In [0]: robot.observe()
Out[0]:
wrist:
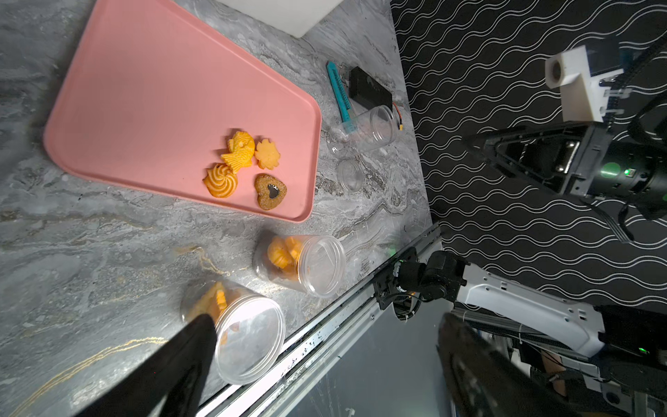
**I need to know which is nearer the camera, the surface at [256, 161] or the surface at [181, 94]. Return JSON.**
{"result": "surface at [181, 94]"}

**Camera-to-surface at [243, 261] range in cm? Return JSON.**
{"result_cm": 31.7}

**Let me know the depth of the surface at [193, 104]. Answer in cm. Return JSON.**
{"result_cm": 29.3}

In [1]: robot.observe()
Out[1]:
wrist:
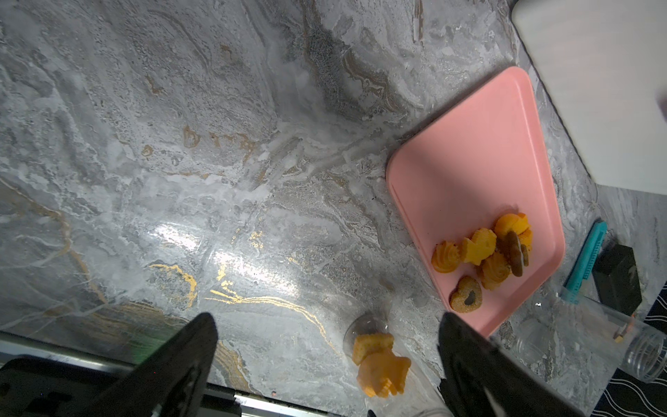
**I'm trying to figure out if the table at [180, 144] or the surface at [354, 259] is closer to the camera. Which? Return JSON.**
{"result": "table at [180, 144]"}

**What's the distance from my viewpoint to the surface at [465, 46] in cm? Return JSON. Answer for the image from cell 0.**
{"result_cm": 65.4}

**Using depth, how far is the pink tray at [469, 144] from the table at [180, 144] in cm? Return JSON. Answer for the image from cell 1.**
{"result_cm": 30.6}

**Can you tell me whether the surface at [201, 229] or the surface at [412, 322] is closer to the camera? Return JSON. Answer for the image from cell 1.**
{"result": "surface at [201, 229]"}

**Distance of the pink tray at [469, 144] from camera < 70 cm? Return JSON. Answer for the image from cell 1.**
{"result": true}

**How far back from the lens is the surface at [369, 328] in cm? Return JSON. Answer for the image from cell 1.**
{"result_cm": 28.7}

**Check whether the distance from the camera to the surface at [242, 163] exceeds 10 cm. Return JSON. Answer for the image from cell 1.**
{"result": true}

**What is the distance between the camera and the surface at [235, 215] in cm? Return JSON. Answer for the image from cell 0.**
{"result_cm": 31.7}

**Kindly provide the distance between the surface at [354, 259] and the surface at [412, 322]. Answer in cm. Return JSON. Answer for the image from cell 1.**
{"result_cm": 12.8}

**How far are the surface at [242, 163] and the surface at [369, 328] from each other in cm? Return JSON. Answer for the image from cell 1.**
{"result_cm": 23.4}

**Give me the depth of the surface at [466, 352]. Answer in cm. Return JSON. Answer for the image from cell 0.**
{"result_cm": 7.8}

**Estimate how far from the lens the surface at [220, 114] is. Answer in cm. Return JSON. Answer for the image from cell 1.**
{"result_cm": 19.9}

